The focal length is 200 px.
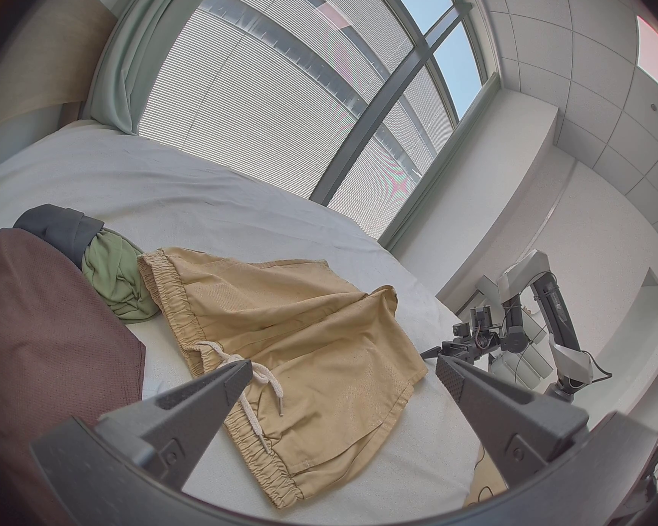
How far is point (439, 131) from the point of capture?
1.64 m

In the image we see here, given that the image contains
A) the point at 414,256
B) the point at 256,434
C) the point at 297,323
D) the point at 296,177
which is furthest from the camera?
the point at 414,256

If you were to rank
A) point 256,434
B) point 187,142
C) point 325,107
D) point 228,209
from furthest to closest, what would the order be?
point 325,107, point 187,142, point 228,209, point 256,434

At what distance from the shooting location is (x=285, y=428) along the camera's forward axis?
165 mm

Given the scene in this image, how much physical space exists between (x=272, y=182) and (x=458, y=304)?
8.433ft

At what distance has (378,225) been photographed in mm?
2084

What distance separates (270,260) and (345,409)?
0.34 meters

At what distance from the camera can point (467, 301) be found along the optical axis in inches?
84.70

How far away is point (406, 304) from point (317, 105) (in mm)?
1309

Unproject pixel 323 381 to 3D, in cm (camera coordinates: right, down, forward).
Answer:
(-1.0, 17.2, 25.9)

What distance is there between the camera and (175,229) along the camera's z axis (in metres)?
0.33

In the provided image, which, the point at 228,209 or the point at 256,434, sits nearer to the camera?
the point at 256,434

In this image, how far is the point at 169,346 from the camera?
0.18 m

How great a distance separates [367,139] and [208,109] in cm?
107.2

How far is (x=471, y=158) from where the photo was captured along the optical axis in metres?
1.66

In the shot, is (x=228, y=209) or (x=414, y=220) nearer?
(x=228, y=209)

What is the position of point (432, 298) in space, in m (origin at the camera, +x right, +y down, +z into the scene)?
(0.577, 0.199, 1.006)

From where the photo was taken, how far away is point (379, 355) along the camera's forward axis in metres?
0.34

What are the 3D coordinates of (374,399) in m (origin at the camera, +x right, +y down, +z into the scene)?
(0.068, 0.211, 0.261)

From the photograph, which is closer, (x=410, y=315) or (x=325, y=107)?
(x=410, y=315)

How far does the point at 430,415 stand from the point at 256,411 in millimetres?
326

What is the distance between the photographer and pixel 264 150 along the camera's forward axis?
1109 millimetres

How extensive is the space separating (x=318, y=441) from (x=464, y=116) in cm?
275.7
